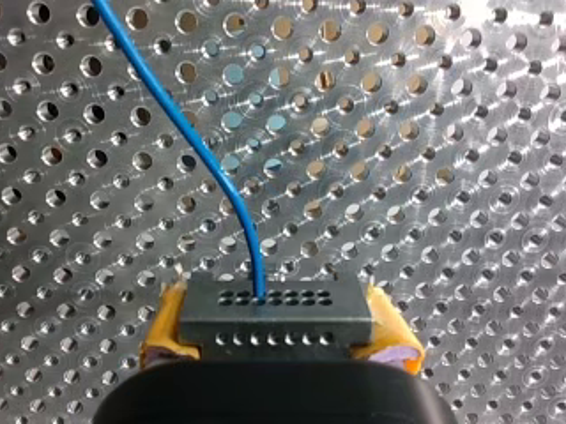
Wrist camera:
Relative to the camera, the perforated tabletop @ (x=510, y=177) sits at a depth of 25.5 centimetres.
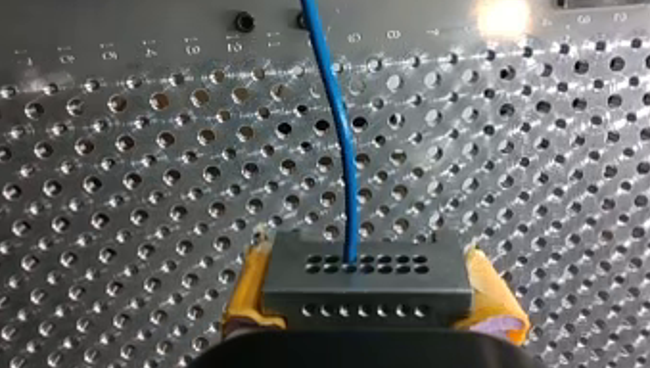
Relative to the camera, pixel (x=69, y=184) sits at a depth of 30.7 centimetres.
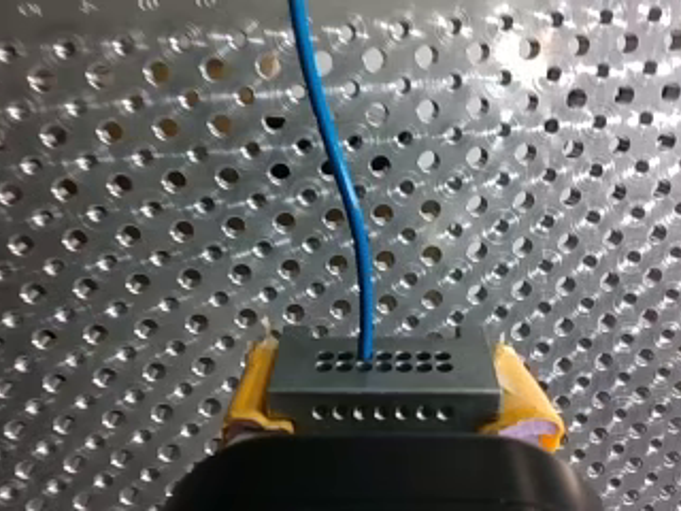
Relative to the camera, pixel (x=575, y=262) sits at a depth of 27.5 centimetres.
